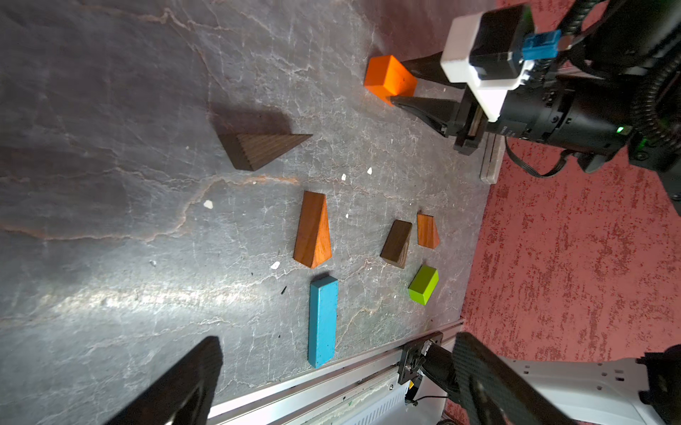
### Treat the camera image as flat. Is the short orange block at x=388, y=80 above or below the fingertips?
The short orange block at x=388, y=80 appears above the fingertips in the camera image.

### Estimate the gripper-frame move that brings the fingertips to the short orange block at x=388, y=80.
Estimate: 54 mm to the right, 89 mm up and 223 mm forward.

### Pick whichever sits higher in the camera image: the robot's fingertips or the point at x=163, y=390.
In the camera image, the robot's fingertips appear higher than the point at x=163, y=390.

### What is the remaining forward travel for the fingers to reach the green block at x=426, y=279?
That'd be 275 mm.

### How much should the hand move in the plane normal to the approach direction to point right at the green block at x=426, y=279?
To line the gripper up with the green block at x=426, y=279 in its own frame, it should move 163 mm to the right and 215 mm down.

